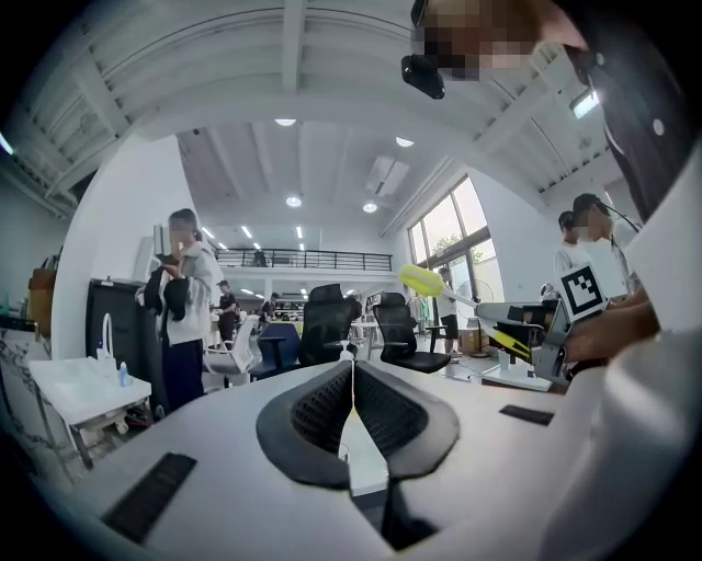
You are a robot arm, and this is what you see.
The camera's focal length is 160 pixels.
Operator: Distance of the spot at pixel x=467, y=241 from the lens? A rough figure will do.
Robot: 151 inches.
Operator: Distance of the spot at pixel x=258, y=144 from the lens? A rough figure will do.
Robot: 147 inches.
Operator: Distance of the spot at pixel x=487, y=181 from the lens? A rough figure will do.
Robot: 109 inches.
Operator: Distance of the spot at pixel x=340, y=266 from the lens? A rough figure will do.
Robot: 270 inches.
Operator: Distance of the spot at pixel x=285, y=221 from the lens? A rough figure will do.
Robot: 269 inches.
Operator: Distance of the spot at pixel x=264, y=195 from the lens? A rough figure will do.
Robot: 222 inches.
